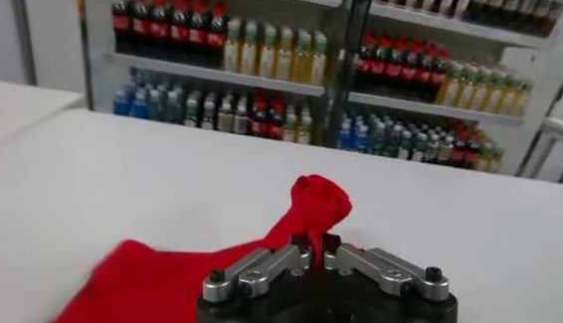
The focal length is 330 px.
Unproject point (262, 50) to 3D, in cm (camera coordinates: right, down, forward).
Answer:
(-7.7, -45.5, 134.3)

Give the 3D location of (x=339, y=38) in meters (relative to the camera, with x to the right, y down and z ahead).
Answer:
(0.228, -0.480, 1.267)

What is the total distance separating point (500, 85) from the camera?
144.2 centimetres

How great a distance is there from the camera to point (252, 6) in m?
1.543

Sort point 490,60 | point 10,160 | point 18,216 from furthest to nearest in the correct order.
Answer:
point 490,60
point 10,160
point 18,216

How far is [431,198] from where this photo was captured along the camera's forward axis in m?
0.535

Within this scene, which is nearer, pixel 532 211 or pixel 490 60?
pixel 532 211

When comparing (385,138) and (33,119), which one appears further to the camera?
(385,138)

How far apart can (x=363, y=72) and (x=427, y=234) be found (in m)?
1.074

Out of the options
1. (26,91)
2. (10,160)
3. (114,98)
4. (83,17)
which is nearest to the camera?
(10,160)

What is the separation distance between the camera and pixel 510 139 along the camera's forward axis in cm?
168.1

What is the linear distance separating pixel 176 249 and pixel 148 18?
3.904ft

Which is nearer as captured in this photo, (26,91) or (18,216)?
(18,216)

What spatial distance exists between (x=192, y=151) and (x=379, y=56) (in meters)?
1.097

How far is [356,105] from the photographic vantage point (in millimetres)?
1676

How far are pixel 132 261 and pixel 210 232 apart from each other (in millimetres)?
96

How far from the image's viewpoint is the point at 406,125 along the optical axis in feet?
5.470

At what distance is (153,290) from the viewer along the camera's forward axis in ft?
0.944

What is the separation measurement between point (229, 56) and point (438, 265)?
3.827 feet

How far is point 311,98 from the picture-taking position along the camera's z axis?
162.9 cm

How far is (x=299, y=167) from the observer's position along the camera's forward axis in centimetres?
55.4

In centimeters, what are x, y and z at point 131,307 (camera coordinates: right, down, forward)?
(-12.2, 12.0, 27.3)

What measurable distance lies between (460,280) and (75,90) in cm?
226.2
